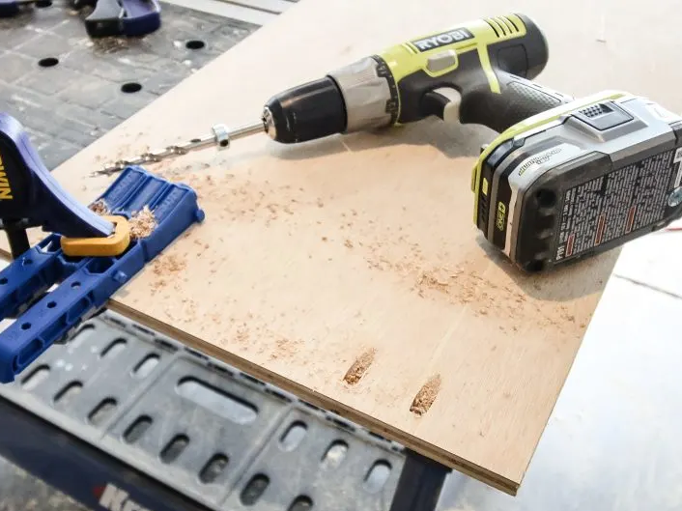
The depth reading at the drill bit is 0.616 metres.
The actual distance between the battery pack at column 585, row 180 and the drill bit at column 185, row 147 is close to 0.233 metres.
